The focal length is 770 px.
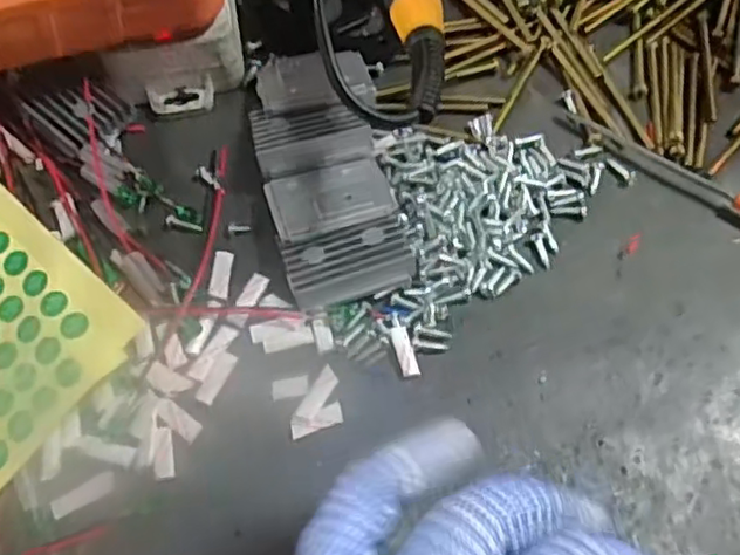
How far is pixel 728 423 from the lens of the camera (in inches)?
10.43

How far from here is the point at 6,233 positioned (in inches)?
11.34

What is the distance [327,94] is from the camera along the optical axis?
31.1 centimetres

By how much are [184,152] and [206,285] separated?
6.5 centimetres

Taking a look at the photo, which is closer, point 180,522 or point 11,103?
point 180,522

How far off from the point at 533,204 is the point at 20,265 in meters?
0.19

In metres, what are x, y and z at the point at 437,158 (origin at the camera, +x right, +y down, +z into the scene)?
(0.027, -0.048, 0.310)

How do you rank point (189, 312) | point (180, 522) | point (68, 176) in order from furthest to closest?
point (68, 176) → point (189, 312) → point (180, 522)

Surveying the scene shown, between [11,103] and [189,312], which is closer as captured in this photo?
[189,312]

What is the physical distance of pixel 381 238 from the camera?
285 mm

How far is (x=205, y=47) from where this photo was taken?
31.6 centimetres

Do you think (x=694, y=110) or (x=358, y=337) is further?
(x=694, y=110)

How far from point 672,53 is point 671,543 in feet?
0.68

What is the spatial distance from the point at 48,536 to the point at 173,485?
0.141 feet

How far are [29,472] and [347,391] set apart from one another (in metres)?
0.11

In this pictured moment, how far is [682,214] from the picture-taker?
302 mm

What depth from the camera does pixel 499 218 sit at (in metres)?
0.30

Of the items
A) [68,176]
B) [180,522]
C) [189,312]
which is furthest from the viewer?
[68,176]

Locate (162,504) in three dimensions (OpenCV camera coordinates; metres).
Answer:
(-0.069, 0.075, 0.257)

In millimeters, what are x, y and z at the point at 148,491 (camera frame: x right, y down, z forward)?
(-74, 71, 259)

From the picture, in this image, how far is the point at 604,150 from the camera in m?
0.31

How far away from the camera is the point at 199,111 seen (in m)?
0.33

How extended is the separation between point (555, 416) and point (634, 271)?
6.6cm
